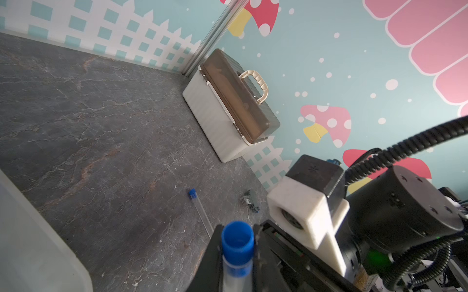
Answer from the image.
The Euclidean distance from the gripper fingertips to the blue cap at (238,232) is 2.0 centimetres.
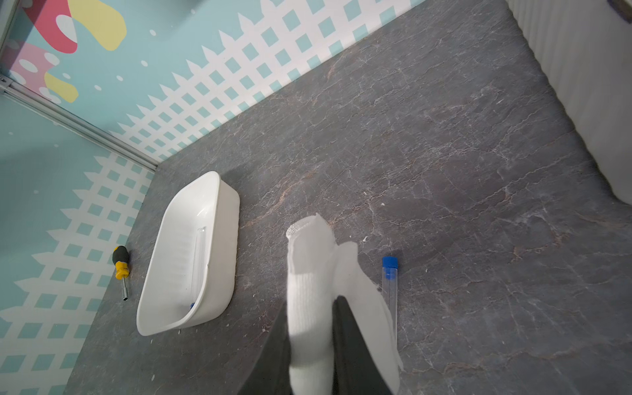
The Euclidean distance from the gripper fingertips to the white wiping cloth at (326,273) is 2.7 centimetres.
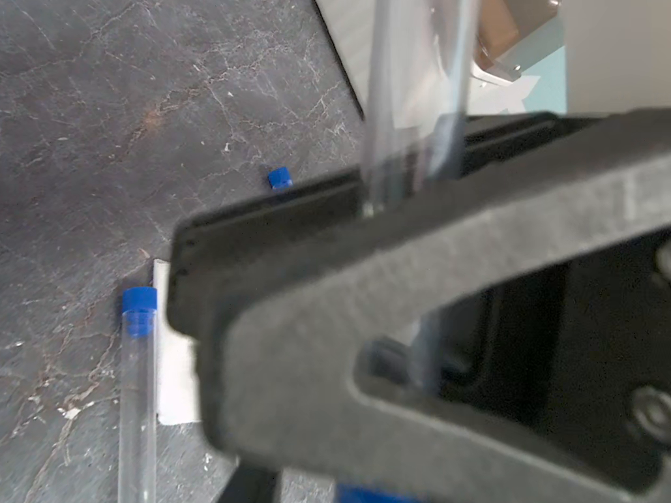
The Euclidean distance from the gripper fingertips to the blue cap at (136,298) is 15.3 centimetres.
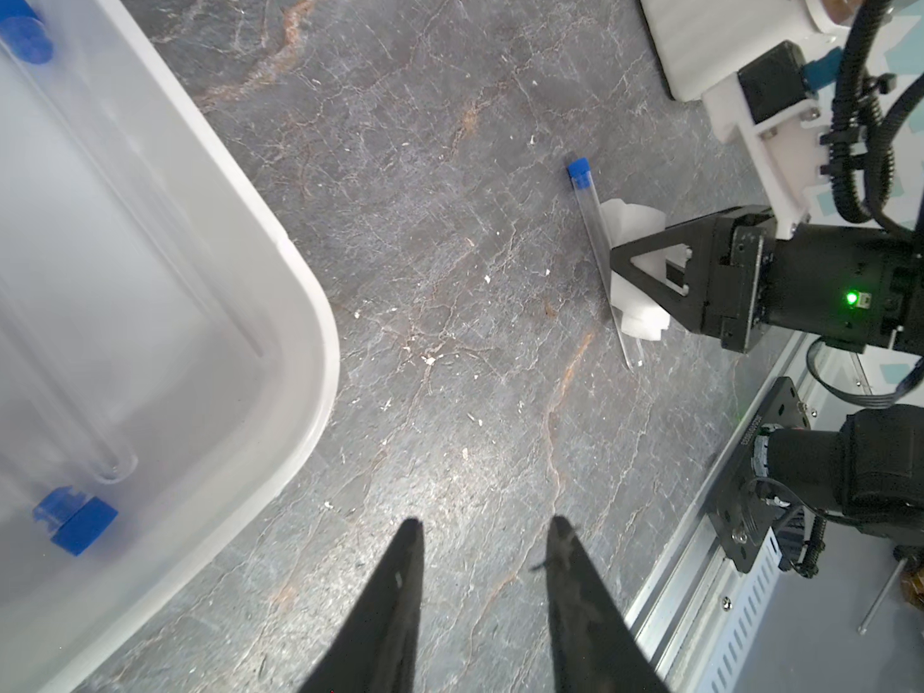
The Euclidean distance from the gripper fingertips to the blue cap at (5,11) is 23.5 centimetres.
